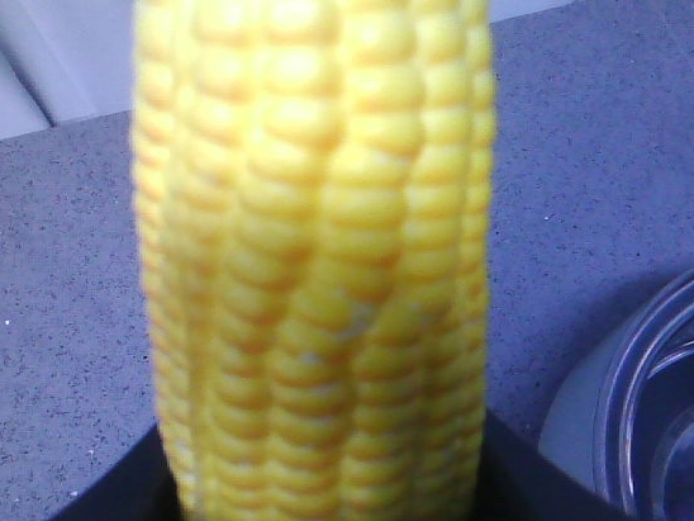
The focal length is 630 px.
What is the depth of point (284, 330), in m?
0.075
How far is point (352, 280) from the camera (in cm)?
7.1
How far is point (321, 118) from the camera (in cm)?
6.7
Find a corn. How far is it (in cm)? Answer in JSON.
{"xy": [313, 136], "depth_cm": 6.7}
